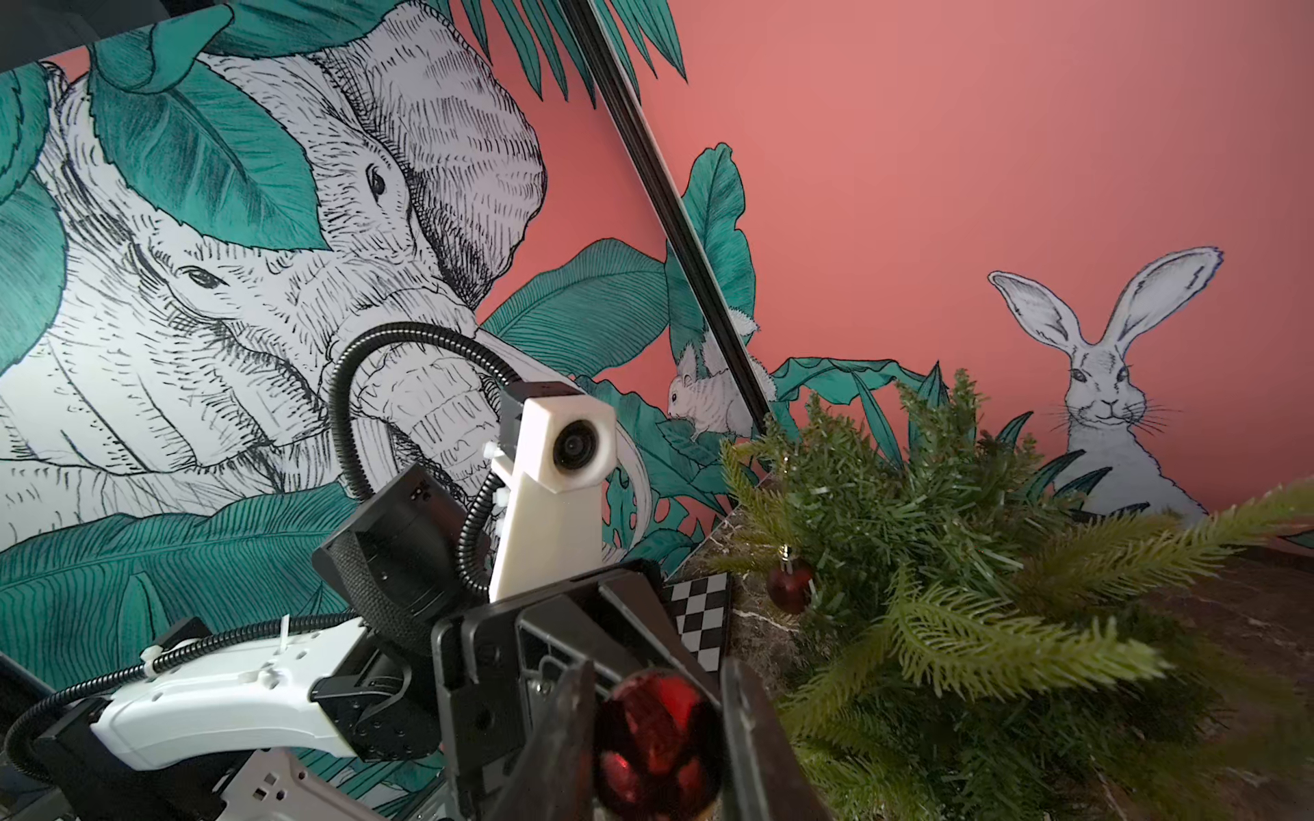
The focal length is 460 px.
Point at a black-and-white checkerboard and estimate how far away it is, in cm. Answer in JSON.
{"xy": [695, 600], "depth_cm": 70.2}
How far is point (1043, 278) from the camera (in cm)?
46.8
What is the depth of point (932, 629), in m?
0.175
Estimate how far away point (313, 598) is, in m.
0.608
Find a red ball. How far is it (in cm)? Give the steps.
Position in the image: (787, 585)
Edges: (785, 611), (793, 559)
Size in the image = sqrt((793 - 785)**2 + (611 - 559)**2) = 53 px
Physical size ~ 2.5 cm
Distance from the camera = focal length * physical size / size in the image = 460 * 2.5 / 53 = 21.7 cm
